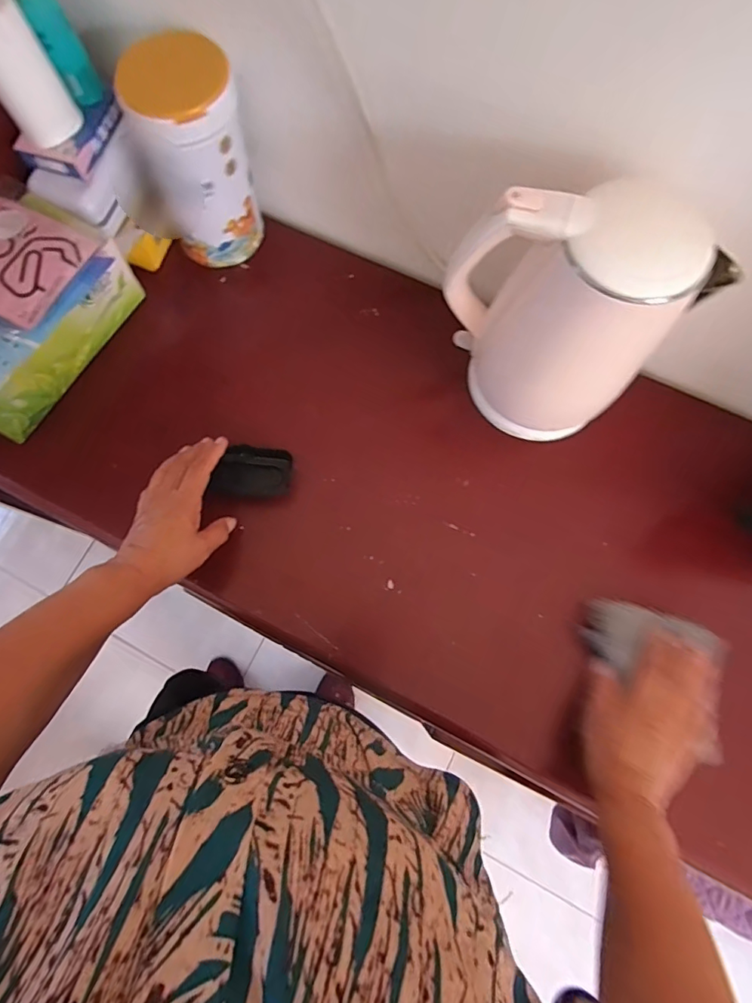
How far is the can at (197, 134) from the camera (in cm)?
52.6
